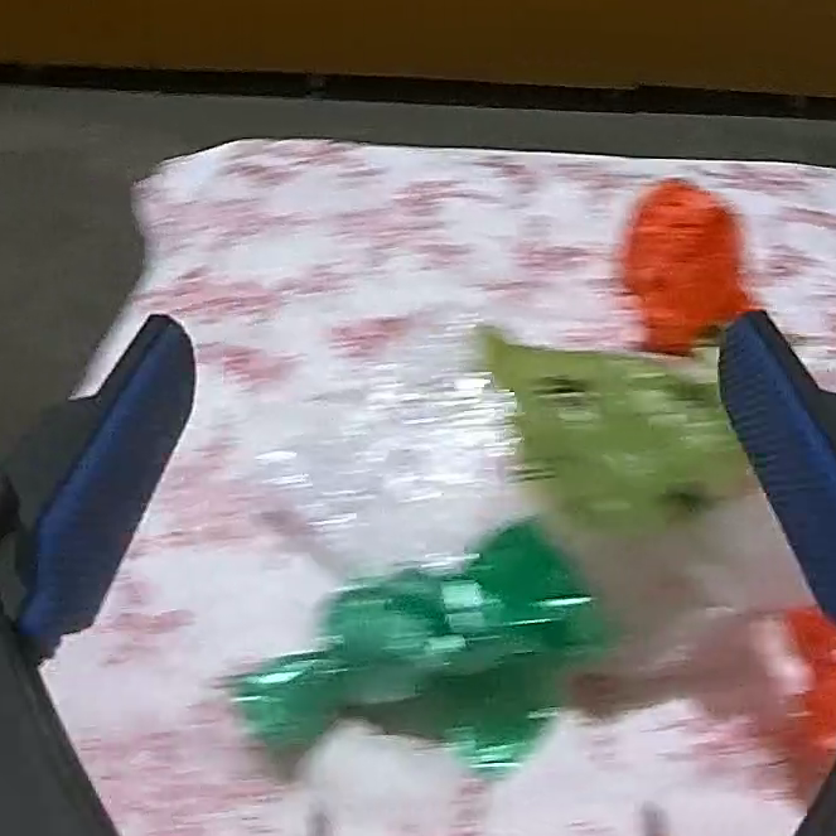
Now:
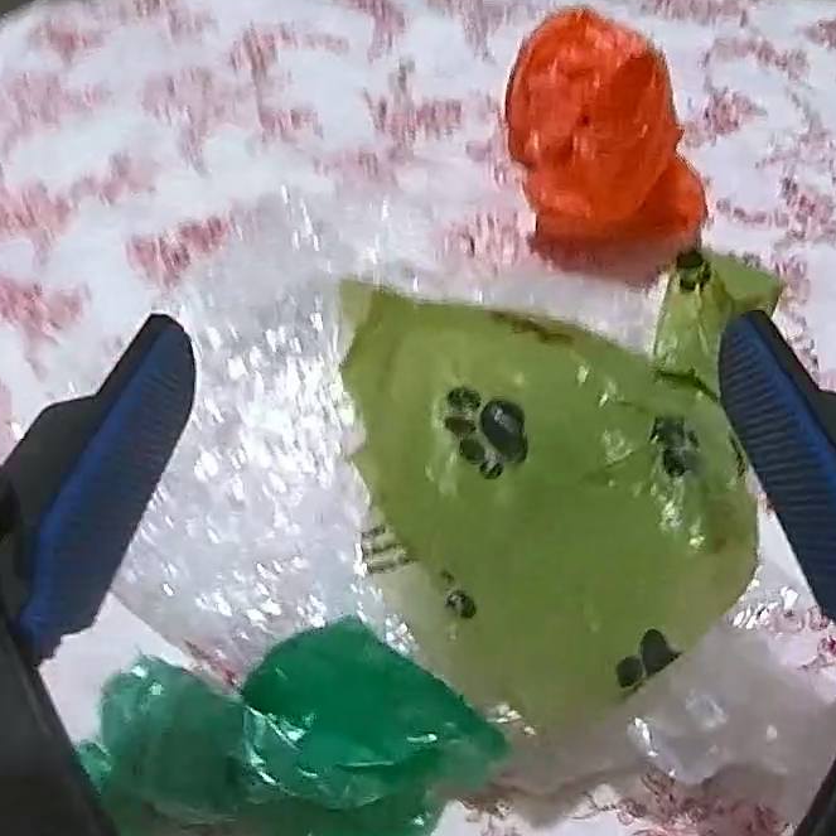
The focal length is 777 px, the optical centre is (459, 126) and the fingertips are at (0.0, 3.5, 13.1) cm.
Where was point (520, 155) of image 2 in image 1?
[630, 286]
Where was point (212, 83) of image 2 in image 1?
[389, 220]
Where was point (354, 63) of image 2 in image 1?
[503, 215]
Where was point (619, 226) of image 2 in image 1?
[700, 335]
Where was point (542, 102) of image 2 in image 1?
[647, 246]
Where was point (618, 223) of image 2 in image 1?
[699, 333]
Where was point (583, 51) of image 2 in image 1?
[678, 208]
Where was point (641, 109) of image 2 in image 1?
[719, 249]
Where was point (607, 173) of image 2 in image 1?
[692, 296]
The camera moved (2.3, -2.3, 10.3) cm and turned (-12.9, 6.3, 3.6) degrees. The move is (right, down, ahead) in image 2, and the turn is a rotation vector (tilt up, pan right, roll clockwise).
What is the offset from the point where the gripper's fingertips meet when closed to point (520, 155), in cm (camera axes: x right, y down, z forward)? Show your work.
In image 1: (630, 286)
Lens distortion: too large to triangulate
Depth by eye ~ 30.3 cm
Right of the camera = (x - centre x) * depth / focal length = (520 - 459) * 30.3 / 777 = 2.4 cm
Down from the camera = (y - centre y) * depth / focal length = (155 - 126) * 30.3 / 777 = 1.1 cm
From the fingertips = (right, down, depth) - fingertips = (2.4, 1.1, 30.3) - (0.0, 3.5, 13.1) = (2.4, -2.4, 17.2) cm
Is that point where the fingertips would close? no
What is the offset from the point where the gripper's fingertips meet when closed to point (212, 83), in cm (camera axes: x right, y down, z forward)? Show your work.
In image 1: (389, 220)
Lens distortion: too large to triangulate
Depth by eye ~ 34.9 cm
Right of the camera ~ -11.5 cm
Down from the camera ~ -2.0 cm
From the fingertips = (right, down, depth) - fingertips = (-11.5, -2.0, 34.9) - (0.0, 3.5, 13.1) = (-11.5, -5.5, 21.8) cm
Is that point where the fingertips would close? no
